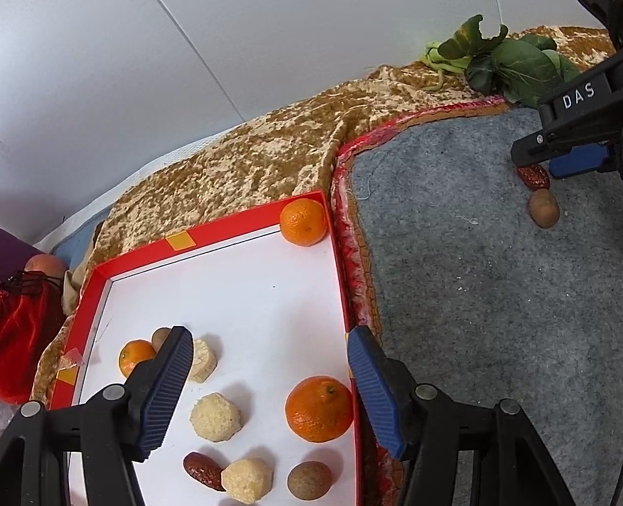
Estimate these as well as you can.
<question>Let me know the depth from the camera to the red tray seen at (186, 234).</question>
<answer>The camera is 25.2 cm from the red tray seen at (186, 234).</answer>
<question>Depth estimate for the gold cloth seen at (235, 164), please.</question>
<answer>About 31.4 cm from the camera.</answer>
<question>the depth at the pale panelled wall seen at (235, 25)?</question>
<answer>Somewhere near 26.9 cm.</answer>
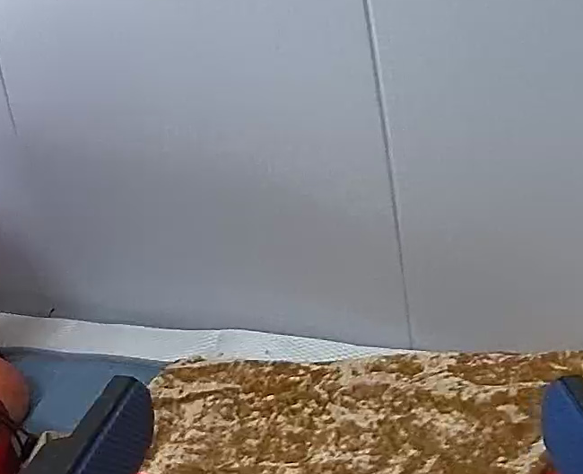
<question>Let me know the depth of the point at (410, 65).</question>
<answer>The camera is 36.0 cm from the point at (410, 65).</answer>
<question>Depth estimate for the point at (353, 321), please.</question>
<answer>About 46.9 cm from the camera.</answer>
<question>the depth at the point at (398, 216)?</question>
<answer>Somewhere near 41.3 cm.</answer>
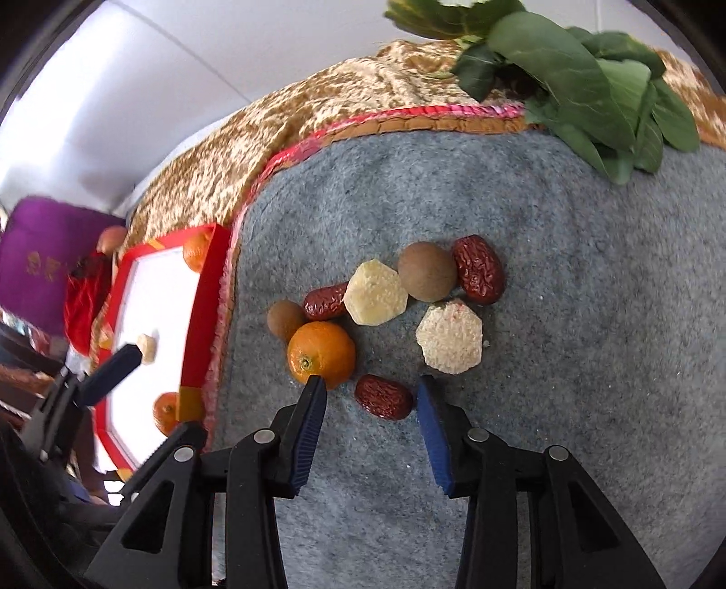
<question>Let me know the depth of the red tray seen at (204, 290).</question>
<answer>The camera is 16.2 cm from the red tray seen at (204, 290).</answer>
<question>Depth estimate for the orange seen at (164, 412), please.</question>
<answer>About 14.1 cm from the camera.</answer>
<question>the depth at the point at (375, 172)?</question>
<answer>Somewhere near 13.5 cm.</answer>
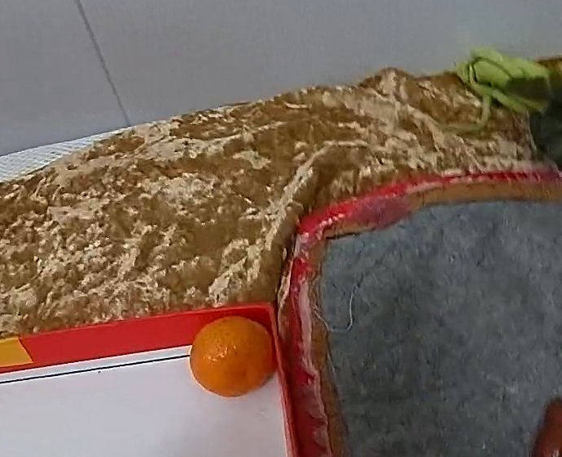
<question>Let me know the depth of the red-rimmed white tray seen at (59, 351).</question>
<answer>The camera is 21.9 cm from the red-rimmed white tray seen at (59, 351).</answer>
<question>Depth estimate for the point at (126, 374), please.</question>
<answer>About 22.1 cm from the camera.</answer>
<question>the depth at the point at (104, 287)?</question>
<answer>Somewhere near 25.6 cm.</answer>
